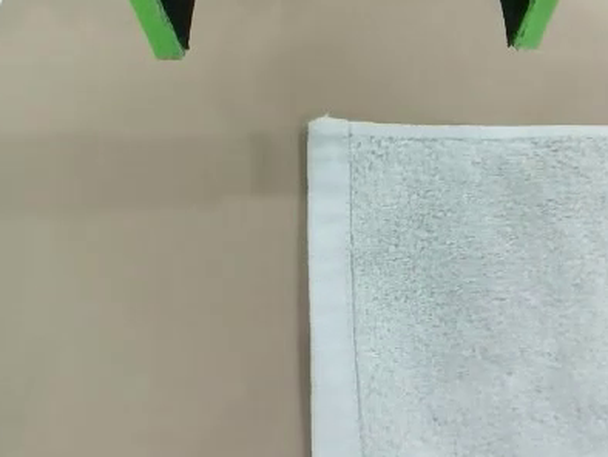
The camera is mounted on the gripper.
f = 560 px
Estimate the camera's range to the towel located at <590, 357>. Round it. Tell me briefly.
Looks like 20 cm.
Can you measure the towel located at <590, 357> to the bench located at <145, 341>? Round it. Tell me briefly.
Around 18 cm, point to point.
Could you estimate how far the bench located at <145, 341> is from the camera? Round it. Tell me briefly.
It's about 20 cm away.
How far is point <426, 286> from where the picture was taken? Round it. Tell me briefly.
Close to 21 cm.
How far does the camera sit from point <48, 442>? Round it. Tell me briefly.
It's roughly 19 cm from the lens.
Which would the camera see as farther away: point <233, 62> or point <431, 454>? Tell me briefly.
That's point <233, 62>.
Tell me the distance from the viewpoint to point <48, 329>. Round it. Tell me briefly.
It's 20 cm away.
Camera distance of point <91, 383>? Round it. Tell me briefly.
20 cm from the camera.
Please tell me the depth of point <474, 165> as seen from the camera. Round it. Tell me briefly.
22 cm.
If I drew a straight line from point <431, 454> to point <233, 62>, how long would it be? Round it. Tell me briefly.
Around 18 cm, point to point.
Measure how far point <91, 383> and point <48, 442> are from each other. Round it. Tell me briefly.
Best guess: 3 cm.
